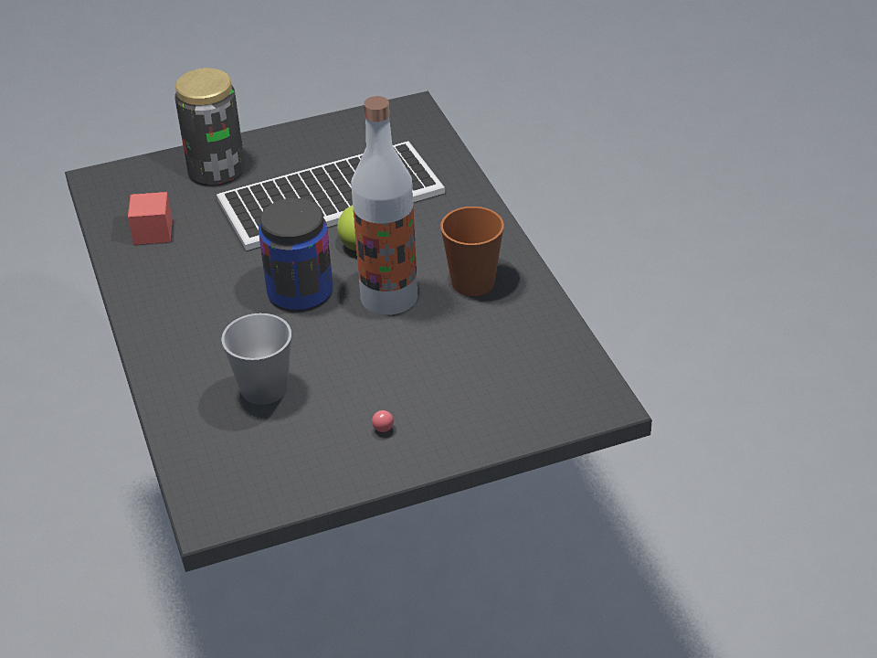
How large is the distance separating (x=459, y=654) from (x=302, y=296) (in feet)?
2.76

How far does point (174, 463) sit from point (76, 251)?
5.603ft

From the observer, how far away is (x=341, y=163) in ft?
7.04

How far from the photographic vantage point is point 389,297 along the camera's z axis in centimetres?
189.4

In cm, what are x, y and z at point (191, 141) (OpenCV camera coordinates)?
(-35.3, -26.8, 209.1)

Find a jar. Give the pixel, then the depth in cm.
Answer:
(295, 253), 185.6 cm

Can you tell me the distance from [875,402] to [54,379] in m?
1.65

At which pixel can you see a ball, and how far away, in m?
(382,420), 1.736 m

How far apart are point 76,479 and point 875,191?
1912mm

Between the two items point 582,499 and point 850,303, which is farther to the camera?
point 850,303

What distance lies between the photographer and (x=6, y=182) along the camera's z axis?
3.53 metres

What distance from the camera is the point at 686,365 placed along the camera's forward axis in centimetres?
298.2

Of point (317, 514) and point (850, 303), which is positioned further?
point (850, 303)

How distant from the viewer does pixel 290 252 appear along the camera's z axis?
1855 millimetres

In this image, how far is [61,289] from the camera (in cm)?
322.0

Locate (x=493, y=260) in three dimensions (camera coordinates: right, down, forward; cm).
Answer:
(7.2, -8.8, 190.4)

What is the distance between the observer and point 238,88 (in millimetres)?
3817

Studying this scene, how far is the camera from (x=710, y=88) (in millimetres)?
3754

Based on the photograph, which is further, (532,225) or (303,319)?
(532,225)
